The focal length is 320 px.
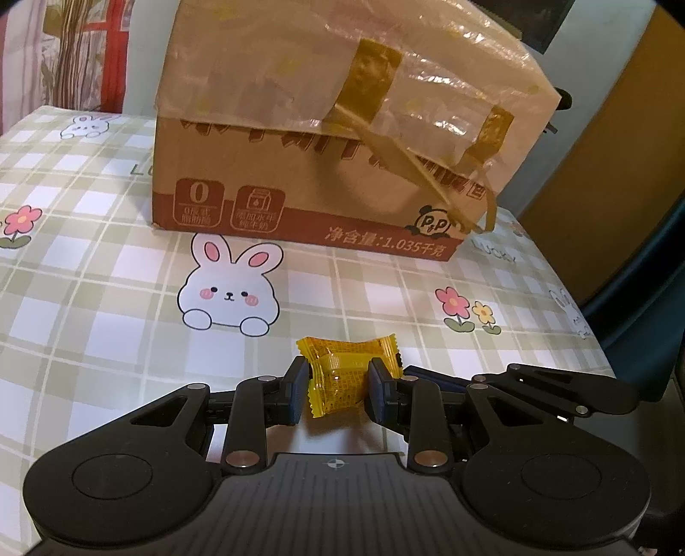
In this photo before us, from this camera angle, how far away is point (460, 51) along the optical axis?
0.150m

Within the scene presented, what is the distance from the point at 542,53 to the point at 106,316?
5.002ft

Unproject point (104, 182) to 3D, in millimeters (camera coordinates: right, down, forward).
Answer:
(-216, -100, 227)

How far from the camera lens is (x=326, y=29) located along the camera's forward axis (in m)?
0.132

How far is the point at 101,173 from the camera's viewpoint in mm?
233

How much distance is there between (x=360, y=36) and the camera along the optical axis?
0.138 m

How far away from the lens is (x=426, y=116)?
18.8 cm

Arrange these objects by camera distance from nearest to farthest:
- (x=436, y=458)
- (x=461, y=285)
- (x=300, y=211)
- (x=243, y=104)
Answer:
(x=436, y=458)
(x=243, y=104)
(x=300, y=211)
(x=461, y=285)

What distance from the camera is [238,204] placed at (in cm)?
21.7

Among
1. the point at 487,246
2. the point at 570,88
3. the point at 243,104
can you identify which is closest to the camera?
the point at 243,104

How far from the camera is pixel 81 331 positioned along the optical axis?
0.485ft

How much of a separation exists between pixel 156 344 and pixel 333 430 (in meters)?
0.117

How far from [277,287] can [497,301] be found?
0.246 meters

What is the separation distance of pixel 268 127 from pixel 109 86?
629mm

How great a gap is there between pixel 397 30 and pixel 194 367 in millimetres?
229

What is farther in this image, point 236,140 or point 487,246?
point 487,246

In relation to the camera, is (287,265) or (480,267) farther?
(480,267)

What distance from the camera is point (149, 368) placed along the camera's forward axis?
156 millimetres

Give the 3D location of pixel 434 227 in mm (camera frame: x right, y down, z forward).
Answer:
(90, -58, 284)

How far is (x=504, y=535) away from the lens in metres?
0.036

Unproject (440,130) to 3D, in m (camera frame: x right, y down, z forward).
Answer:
(0.073, -0.113, 0.198)

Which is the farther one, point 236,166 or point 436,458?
point 236,166

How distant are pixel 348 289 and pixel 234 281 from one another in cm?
9.0
